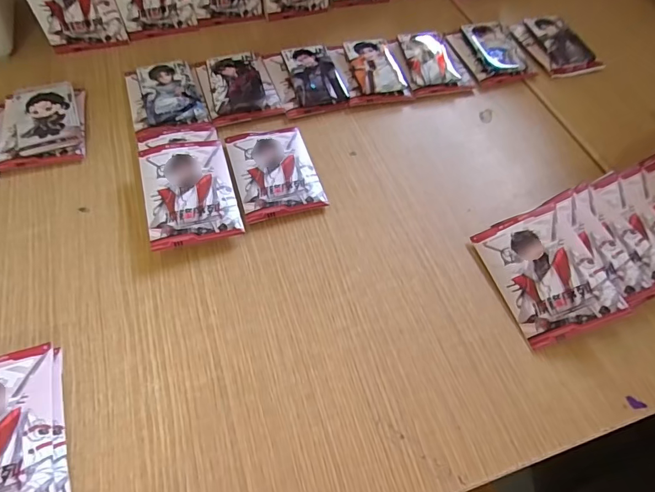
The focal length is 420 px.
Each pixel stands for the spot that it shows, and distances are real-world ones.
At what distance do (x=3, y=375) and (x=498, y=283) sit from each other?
356 millimetres

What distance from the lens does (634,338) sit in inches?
12.73

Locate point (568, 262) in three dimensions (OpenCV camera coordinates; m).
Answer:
(0.185, 0.013, 0.326)

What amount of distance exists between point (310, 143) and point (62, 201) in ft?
0.752

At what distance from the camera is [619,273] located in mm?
320

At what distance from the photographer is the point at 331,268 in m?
0.345

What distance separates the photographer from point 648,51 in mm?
543

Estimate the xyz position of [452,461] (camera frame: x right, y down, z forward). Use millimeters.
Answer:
(80, 139, 272)

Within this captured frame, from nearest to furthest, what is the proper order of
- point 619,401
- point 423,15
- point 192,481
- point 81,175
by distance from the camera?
point 192,481 → point 619,401 → point 81,175 → point 423,15

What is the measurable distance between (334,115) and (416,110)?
0.090 metres

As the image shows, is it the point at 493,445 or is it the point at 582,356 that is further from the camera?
the point at 582,356

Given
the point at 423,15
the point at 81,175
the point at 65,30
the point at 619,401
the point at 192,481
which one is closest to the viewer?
the point at 192,481

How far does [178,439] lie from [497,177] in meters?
0.352

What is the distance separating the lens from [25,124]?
15.50 inches

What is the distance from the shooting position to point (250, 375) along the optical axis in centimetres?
29.6

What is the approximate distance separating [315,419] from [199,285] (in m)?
0.135

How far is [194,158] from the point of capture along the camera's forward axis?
0.374 metres

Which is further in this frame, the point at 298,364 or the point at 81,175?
the point at 81,175

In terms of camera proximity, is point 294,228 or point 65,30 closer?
point 294,228

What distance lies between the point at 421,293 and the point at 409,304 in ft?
0.046

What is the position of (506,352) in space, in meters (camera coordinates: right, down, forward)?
(0.133, 0.079, 0.313)

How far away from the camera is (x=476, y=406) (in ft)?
0.956

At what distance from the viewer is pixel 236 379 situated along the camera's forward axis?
0.294 metres
